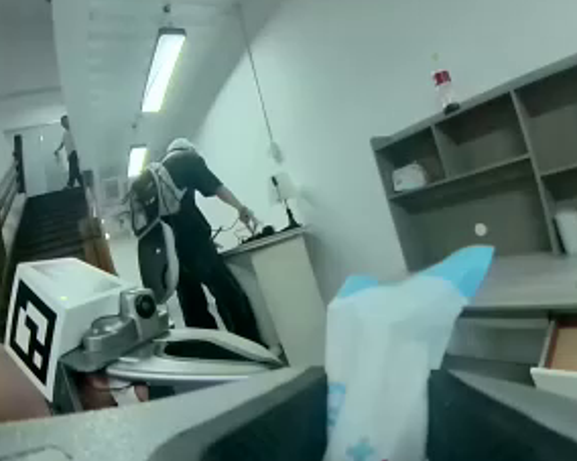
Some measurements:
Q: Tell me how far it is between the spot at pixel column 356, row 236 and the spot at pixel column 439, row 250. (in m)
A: 0.499 meters.
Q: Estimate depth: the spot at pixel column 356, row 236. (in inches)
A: 62.6 inches.
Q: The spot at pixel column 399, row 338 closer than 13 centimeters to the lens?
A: Yes.
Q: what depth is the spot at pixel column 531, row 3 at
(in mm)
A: 633 millimeters.
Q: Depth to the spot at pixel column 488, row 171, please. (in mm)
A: 921 millimeters.
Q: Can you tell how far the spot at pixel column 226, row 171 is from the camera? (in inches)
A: 112.6 inches.
